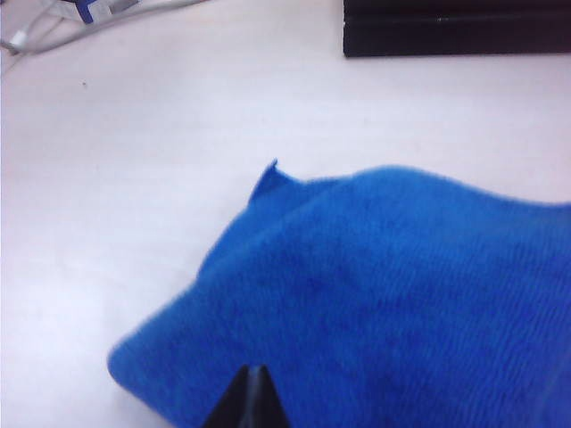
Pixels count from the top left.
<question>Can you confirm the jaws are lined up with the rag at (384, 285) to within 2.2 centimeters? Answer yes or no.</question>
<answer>no</answer>
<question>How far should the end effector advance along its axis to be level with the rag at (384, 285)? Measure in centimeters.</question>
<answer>4 centimeters or so.</answer>
